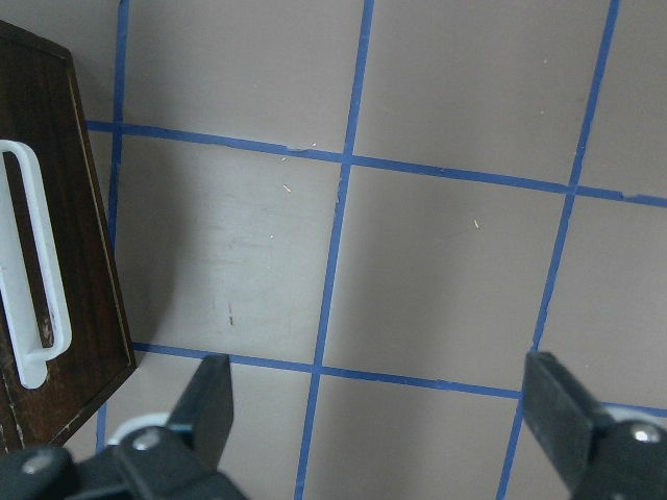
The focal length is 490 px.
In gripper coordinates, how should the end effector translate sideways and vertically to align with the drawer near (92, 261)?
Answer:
You'd move 10.3 in to the left and 1.6 in down.
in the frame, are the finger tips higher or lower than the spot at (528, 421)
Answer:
In the frame, the finger tips appear higher than the spot at (528, 421).
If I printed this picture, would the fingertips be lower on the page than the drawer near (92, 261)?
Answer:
Yes.
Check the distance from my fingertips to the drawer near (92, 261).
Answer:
The gap is 16.1 in.
